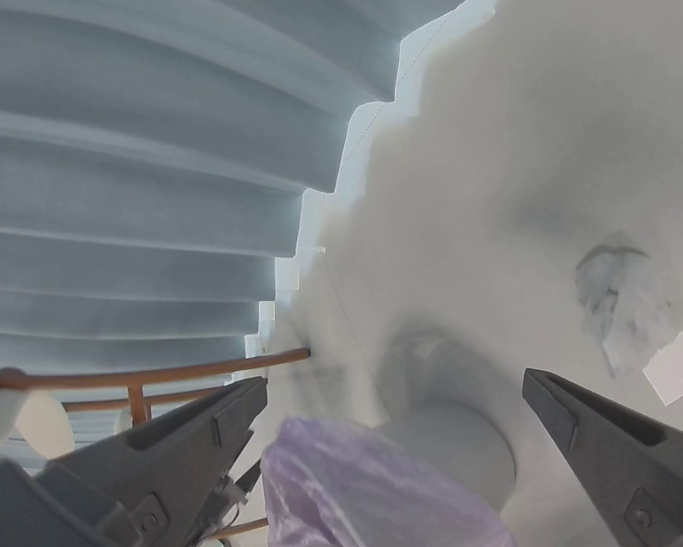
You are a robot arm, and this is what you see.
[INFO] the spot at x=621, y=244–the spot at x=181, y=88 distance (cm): 60.5
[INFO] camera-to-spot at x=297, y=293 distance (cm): 74.5
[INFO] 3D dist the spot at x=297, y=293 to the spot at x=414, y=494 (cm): 60.6
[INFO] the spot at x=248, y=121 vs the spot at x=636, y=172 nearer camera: spot at x=636, y=172
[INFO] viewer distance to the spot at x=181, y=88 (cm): 35.4
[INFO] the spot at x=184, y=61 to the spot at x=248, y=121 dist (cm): 14.2
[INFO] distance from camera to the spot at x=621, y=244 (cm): 19.2
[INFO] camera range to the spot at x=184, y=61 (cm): 34.2
